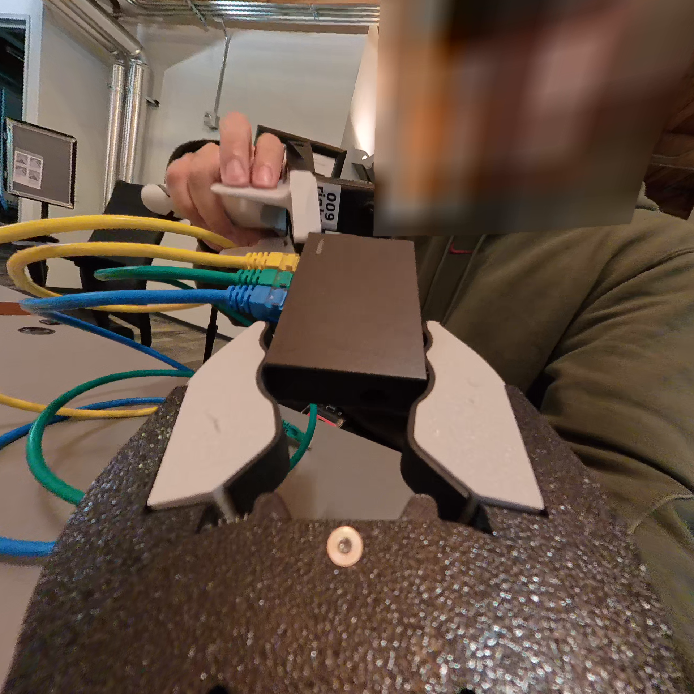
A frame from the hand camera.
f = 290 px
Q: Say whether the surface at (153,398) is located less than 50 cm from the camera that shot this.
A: yes
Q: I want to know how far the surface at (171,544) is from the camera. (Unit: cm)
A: Depth: 5.3 cm.
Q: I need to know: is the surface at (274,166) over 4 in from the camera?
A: yes
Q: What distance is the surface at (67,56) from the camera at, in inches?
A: Roughly 106.1 in from the viewpoint.
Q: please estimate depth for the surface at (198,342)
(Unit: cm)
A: Close to 278.0 cm.
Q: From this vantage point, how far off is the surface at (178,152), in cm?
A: Roughly 23.0 cm from the viewpoint.
